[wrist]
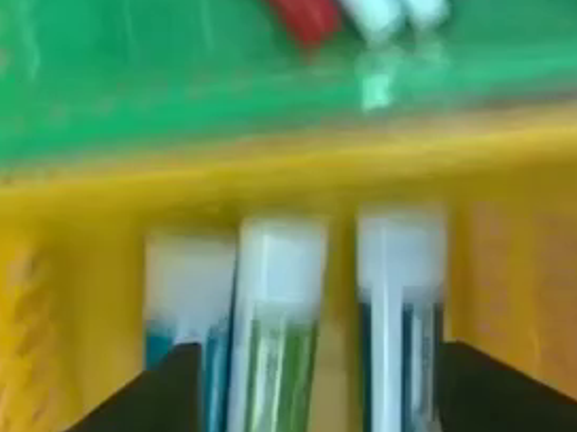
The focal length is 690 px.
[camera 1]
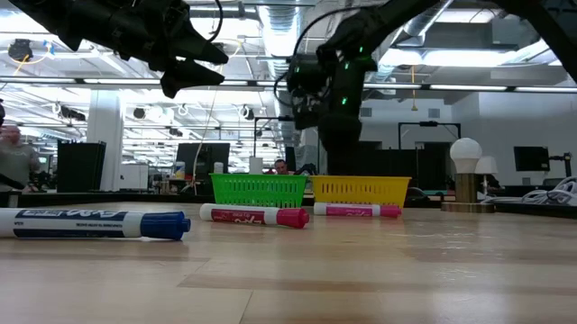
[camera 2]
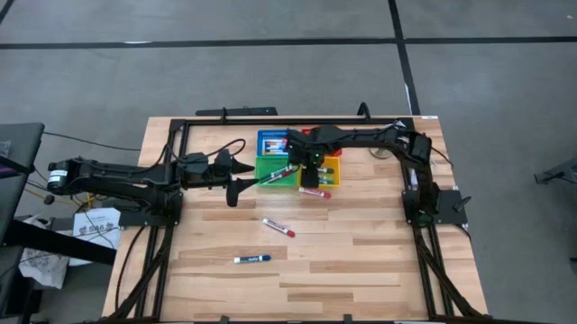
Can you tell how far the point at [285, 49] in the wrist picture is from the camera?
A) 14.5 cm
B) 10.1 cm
A
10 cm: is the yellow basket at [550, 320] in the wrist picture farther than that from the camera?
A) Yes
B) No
A
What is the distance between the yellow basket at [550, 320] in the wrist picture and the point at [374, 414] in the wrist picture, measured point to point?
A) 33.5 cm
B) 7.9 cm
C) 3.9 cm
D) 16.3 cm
C
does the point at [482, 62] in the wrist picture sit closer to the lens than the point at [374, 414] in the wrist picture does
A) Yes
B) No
A
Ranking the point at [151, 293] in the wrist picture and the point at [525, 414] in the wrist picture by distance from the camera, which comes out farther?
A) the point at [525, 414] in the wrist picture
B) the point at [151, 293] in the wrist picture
B
